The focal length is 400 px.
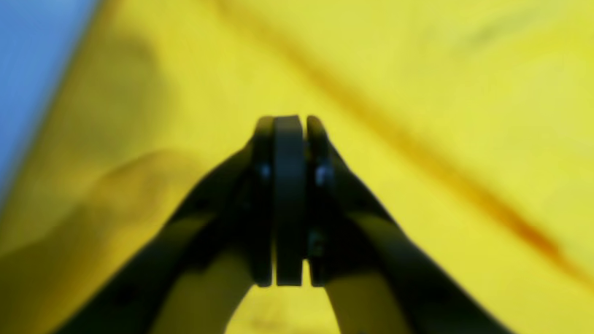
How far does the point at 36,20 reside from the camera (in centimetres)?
12.7

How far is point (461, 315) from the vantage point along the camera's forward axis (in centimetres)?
5.9

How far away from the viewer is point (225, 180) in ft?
0.289

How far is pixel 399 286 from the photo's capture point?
2.49 inches

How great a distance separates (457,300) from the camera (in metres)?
0.061

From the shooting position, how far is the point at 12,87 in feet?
0.396

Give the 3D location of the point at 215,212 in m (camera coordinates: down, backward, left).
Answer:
(0.009, -0.079, 0.016)

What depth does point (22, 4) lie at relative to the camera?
0.125m

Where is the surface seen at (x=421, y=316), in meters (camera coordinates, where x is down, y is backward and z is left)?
(0.022, -0.058, -0.018)

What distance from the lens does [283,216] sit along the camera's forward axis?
3.64 inches

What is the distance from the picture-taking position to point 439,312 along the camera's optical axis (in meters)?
0.059
